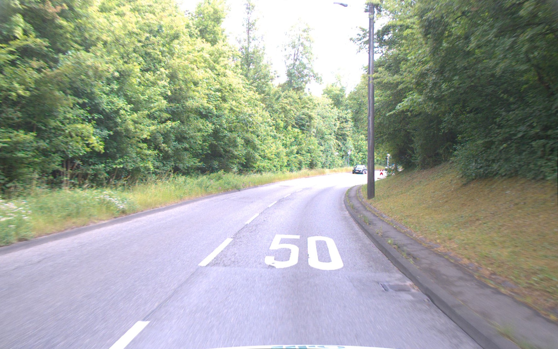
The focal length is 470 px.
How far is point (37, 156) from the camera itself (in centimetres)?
1295

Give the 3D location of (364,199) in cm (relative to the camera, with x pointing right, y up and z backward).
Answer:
(430, -139, -2484)

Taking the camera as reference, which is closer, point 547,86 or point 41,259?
point 41,259

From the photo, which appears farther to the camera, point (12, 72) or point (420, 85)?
point (420, 85)

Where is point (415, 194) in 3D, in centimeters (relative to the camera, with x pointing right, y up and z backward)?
(523, -84, -1862)

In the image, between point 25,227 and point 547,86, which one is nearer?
point 25,227

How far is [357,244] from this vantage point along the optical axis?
10615mm

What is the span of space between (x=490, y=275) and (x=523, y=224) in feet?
9.03

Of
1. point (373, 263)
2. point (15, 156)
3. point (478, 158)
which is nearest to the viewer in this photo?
point (373, 263)

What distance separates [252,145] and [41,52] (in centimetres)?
2553

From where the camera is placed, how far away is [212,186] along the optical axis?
78.2 feet

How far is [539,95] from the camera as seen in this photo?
12.6m

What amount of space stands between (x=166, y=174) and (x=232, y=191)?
22.5 feet

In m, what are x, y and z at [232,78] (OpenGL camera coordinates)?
(-3.47, 6.01, -31.73)

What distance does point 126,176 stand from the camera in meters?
17.8

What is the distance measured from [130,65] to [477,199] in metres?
13.2

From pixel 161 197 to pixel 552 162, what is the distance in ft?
41.4

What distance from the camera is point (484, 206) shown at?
11484 millimetres

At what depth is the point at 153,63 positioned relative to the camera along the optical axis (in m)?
20.2

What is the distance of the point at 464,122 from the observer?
62.4 feet

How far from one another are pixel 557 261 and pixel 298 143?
50.1 m

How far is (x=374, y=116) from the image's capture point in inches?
1035

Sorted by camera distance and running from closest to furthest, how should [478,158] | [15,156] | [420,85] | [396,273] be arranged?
1. [396,273]
2. [15,156]
3. [420,85]
4. [478,158]
